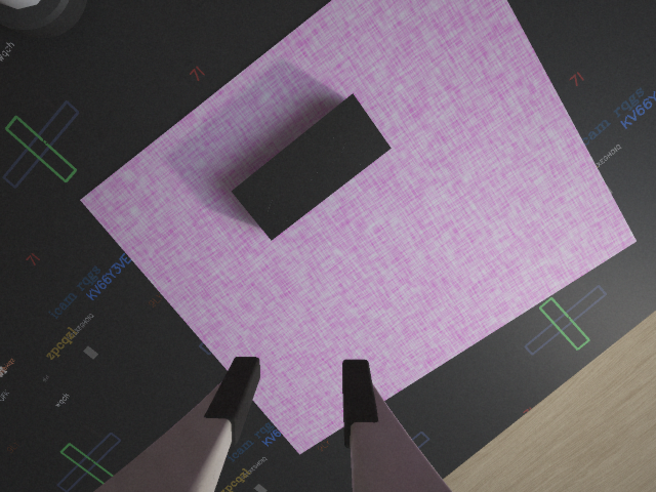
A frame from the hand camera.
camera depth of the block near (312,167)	298 millimeters
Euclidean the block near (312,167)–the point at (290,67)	94 millimeters
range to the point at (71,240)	341 millimeters
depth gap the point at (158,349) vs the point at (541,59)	51 millimeters
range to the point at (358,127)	292 millimeters
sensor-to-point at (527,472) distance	1286 millimeters
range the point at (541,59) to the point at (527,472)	1482 millimeters
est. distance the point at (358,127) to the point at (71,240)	291 millimeters
